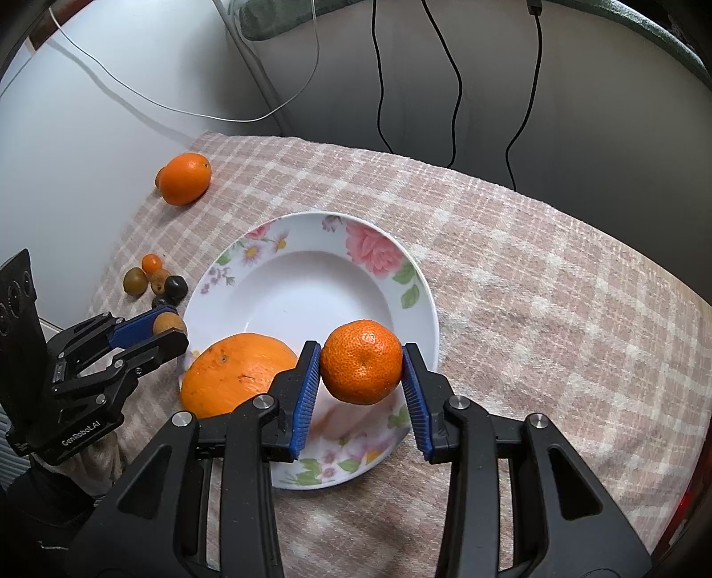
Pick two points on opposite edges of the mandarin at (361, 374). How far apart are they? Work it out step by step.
Actual span: about 3.7 cm
Opposite edges: (361, 319), (361, 405)
Span in the image = 405 - 319 = 86 px
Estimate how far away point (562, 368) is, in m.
0.133
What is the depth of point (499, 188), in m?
0.202
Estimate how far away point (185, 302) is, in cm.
22.8
